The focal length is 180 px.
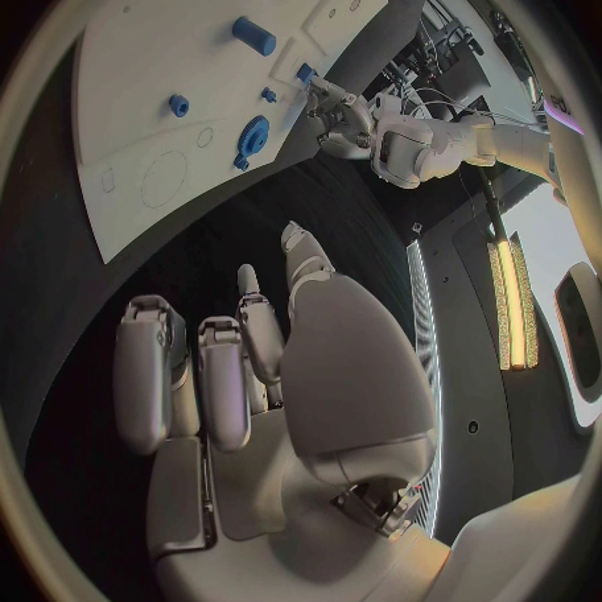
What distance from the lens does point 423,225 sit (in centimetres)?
219.1

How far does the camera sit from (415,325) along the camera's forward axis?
1.648 meters

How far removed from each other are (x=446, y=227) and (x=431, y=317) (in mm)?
1292

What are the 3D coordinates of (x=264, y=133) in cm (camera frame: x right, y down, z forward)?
(-5.7, -21.6, 23.6)

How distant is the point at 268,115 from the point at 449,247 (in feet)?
8.173

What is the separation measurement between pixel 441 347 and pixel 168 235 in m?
1.853

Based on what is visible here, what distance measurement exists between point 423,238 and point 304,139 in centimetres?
255.7

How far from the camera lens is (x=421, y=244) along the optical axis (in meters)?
2.201

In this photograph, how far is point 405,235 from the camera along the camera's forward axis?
90.77 inches

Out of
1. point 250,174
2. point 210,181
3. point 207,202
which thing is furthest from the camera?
point 250,174

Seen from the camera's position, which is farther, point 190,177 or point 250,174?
point 250,174

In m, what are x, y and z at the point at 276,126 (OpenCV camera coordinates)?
(-0.046, -0.271, 0.279)

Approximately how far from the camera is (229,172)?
26.7 cm

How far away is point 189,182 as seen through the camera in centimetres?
19.5

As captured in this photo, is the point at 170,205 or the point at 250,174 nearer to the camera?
the point at 170,205

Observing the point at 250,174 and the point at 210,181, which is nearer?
the point at 210,181

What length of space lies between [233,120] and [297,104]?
17.3cm

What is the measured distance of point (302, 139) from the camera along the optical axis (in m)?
0.474

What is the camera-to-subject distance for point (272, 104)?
21.6 cm

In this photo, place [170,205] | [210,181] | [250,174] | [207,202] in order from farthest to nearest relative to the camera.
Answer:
[250,174] > [207,202] > [210,181] > [170,205]

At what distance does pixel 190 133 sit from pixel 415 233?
2874mm

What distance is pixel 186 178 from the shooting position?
0.604 ft

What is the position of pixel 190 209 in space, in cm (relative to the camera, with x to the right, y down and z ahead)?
(-19.7, -13.3, 26.8)
